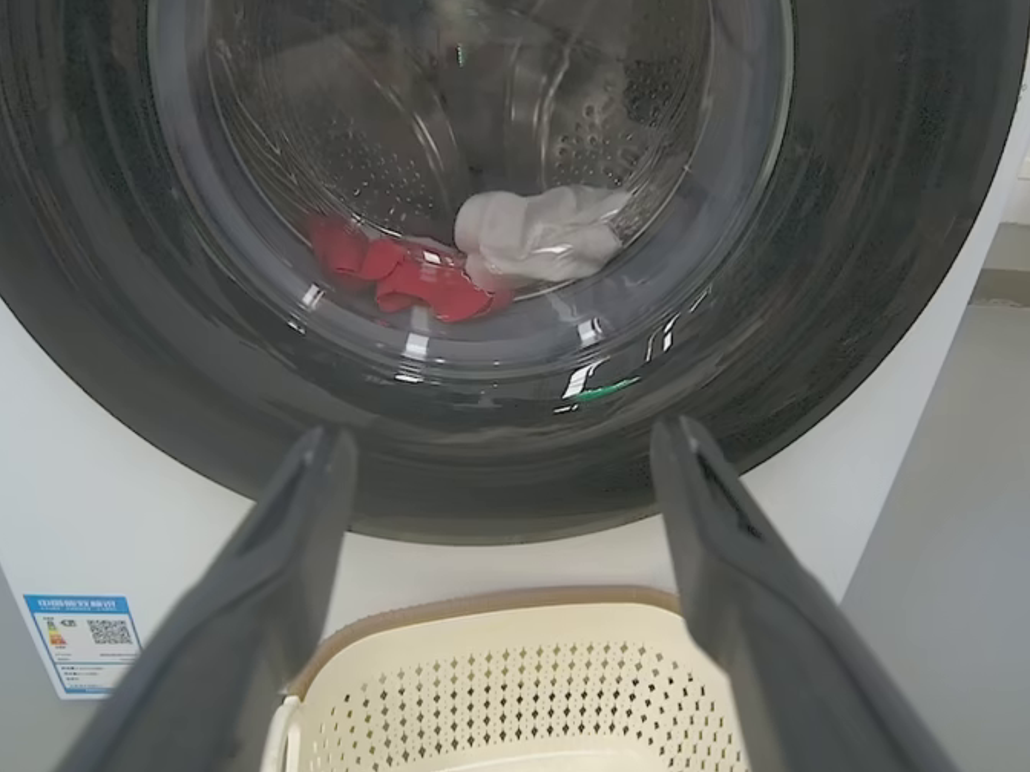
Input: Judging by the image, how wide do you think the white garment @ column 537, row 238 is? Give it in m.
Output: 0.054 m
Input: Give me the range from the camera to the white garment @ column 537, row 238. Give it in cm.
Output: 46.7 cm
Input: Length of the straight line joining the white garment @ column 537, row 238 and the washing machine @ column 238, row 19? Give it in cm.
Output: 20.7 cm
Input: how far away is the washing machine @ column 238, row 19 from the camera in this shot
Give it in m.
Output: 0.348 m
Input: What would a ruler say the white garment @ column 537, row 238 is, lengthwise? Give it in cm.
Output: 9.7 cm
